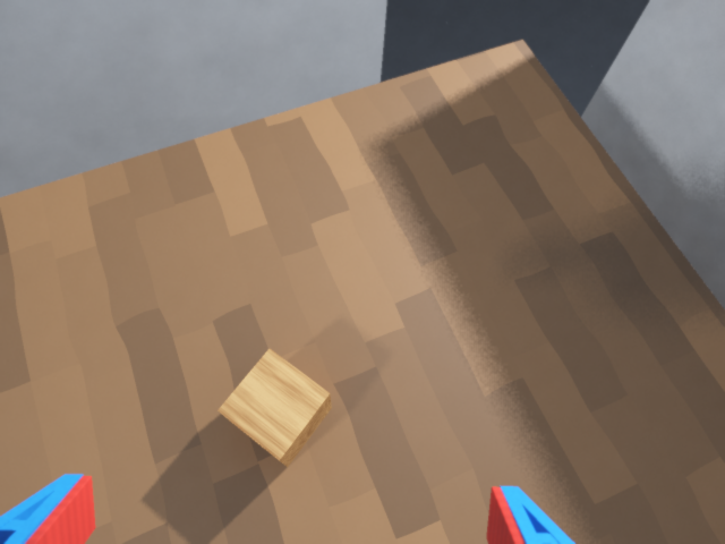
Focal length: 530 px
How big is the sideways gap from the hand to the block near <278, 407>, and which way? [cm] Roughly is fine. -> 2 cm to the left
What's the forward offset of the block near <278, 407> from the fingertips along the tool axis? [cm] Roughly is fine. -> about 12 cm
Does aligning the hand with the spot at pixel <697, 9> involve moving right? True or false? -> true
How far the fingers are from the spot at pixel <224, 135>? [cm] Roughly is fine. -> about 27 cm
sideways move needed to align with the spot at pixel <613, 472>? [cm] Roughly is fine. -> 14 cm to the right
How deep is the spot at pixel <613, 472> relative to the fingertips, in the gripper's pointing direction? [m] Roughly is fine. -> about 0.13 m
